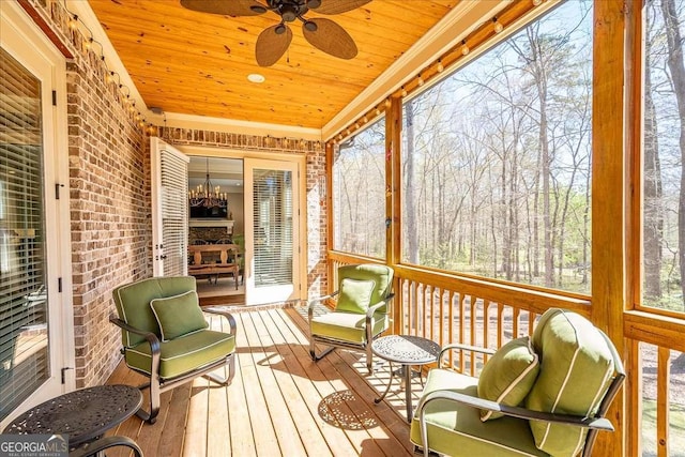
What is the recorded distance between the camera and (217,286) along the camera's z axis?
22.1 ft

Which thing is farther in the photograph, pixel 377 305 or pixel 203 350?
pixel 377 305

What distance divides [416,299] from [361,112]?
2349 millimetres

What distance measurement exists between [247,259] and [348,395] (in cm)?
295

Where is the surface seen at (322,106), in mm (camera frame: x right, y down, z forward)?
(-267, -1647, 4219)

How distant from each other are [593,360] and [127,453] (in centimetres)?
247

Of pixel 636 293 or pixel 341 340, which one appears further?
pixel 341 340

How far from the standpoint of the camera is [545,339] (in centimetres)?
140

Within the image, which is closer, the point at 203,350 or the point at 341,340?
the point at 203,350

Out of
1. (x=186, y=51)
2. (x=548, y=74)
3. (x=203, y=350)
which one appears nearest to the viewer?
(x=548, y=74)

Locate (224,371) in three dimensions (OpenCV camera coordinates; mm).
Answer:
(-1088, 1320, 2875)

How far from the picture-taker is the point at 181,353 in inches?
88.6

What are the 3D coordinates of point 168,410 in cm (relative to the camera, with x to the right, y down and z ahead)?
(-127, 133, 228)

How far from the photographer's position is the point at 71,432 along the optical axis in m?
1.31

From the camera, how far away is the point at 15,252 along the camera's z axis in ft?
5.91

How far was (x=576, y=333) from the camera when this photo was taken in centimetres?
125

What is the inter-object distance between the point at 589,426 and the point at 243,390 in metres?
2.31

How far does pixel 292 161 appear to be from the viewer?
5.12m

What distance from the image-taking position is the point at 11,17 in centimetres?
170

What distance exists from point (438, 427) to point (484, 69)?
2.39m

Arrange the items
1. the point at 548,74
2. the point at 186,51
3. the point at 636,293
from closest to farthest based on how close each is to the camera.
the point at 636,293 → the point at 548,74 → the point at 186,51

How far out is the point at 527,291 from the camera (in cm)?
196

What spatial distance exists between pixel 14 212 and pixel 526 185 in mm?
3108
